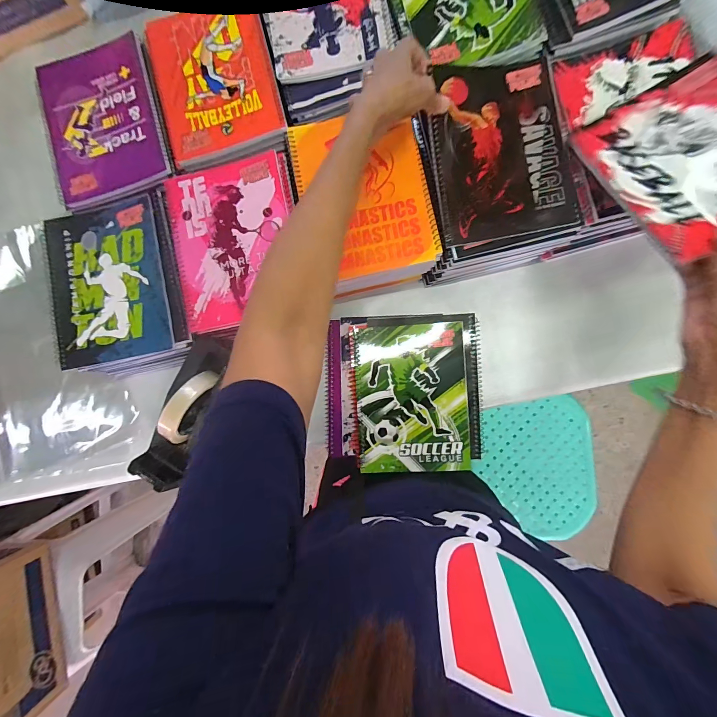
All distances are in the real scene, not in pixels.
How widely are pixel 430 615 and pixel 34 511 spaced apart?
1.533 m

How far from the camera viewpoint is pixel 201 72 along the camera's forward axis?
430 mm

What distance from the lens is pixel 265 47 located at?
1.382 feet

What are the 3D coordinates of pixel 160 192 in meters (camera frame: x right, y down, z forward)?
(-0.247, -0.207, 0.427)

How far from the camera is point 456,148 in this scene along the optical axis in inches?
15.37

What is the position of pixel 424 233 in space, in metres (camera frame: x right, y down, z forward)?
(0.077, -0.146, 0.399)

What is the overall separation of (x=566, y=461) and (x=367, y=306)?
546 millimetres

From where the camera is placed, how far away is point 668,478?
0.994 ft

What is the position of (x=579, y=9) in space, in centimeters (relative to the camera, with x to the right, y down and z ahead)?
(25.6, -40.4, 39.6)

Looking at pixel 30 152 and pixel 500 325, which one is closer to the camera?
pixel 500 325

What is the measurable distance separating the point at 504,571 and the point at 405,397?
23.8cm

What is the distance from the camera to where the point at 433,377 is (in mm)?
461

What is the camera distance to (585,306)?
48.0 cm

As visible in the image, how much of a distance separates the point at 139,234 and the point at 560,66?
0.537 meters

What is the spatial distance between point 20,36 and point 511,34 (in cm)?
71.3

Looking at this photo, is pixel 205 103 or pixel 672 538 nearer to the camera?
pixel 672 538

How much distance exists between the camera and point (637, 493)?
0.323m

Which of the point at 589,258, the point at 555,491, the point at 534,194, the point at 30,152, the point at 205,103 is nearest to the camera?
the point at 534,194

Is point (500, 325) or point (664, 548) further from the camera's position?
point (500, 325)

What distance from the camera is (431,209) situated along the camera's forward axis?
402 millimetres

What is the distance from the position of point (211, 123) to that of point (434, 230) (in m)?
0.309

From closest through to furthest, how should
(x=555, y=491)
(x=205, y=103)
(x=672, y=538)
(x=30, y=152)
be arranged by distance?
(x=672, y=538) < (x=205, y=103) < (x=30, y=152) < (x=555, y=491)

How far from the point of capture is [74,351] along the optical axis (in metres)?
0.422
